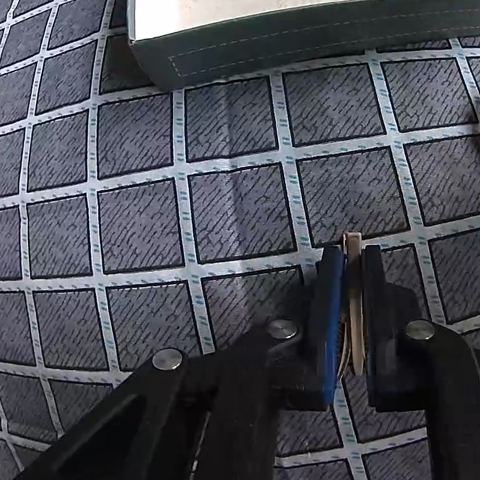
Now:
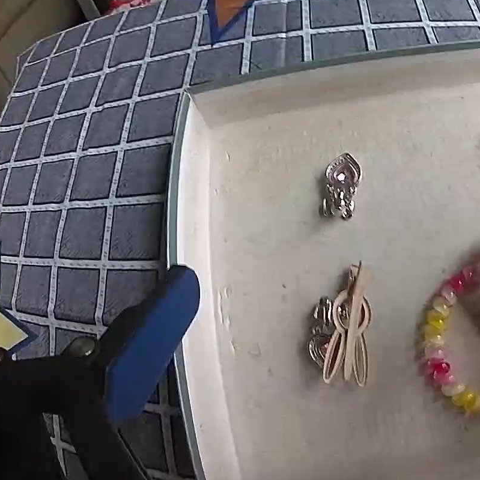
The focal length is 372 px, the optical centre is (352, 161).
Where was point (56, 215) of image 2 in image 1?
out of view
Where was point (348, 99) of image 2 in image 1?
out of view
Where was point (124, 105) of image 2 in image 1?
out of view
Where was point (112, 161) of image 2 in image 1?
out of view
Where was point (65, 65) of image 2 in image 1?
out of view
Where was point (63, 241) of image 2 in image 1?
out of view
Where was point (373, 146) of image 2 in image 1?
out of view
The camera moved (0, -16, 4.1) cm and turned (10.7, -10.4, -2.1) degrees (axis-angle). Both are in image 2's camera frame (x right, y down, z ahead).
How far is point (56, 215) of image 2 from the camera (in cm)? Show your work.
Match in image 1: out of view, so can't triangulate
Depth by eye ~ 18.7 cm
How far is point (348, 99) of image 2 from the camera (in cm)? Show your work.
Match in image 1: out of view, so can't triangulate
Depth by eye ~ 21.3 cm
